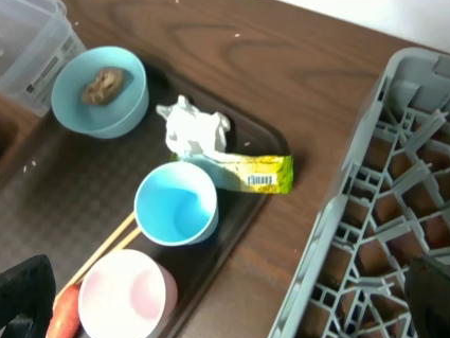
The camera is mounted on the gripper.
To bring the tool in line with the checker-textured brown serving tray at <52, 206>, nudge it left.
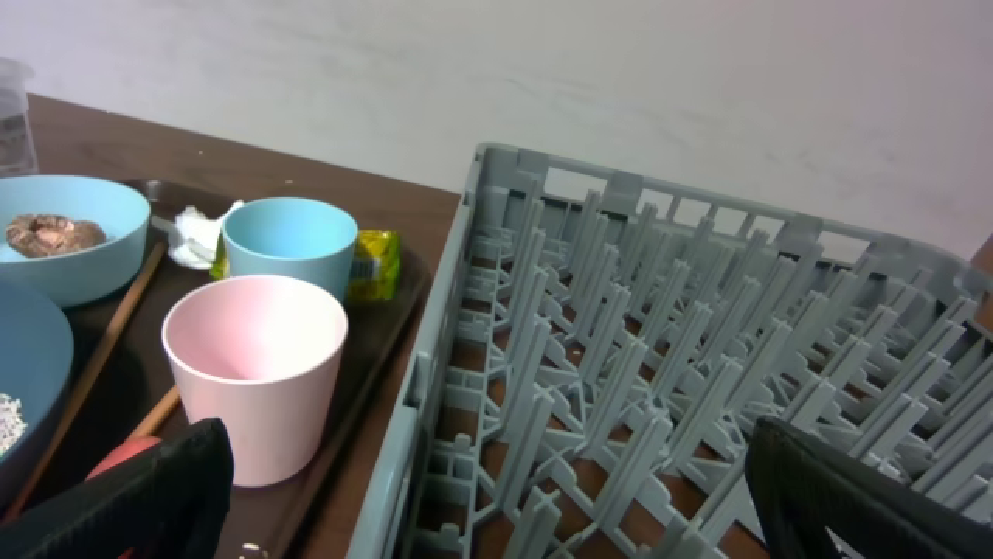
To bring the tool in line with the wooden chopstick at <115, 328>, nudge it left.
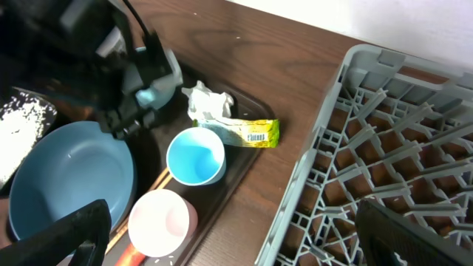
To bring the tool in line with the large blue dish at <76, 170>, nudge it left.
